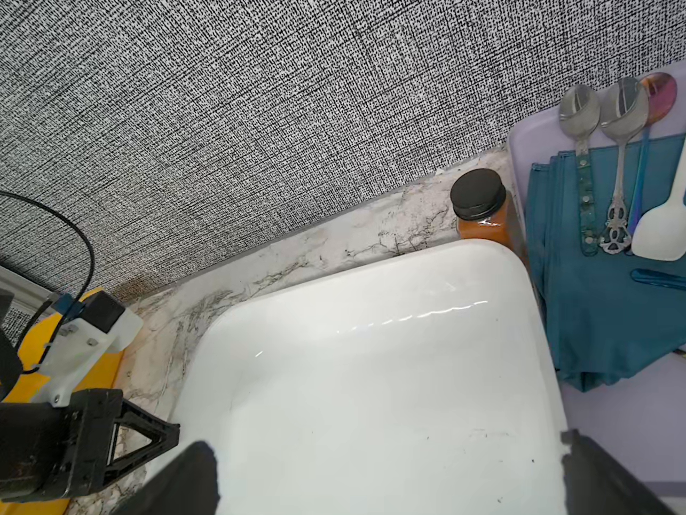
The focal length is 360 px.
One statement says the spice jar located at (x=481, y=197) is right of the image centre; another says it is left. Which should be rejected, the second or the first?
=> the second
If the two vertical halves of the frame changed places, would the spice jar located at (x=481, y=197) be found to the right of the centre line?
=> no
